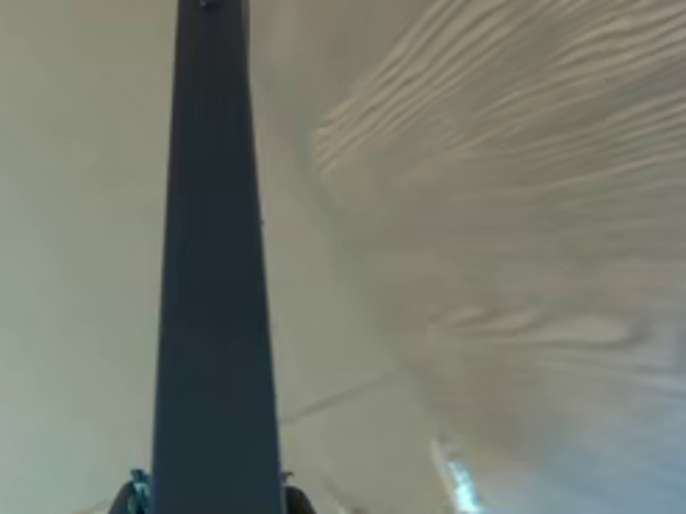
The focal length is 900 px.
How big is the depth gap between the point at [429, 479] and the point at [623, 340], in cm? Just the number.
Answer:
44.1
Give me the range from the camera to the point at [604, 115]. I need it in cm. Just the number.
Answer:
33.4
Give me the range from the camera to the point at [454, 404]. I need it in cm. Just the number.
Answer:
75.6
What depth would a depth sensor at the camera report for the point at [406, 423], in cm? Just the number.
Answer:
84.8
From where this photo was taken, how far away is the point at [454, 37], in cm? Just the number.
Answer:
42.1
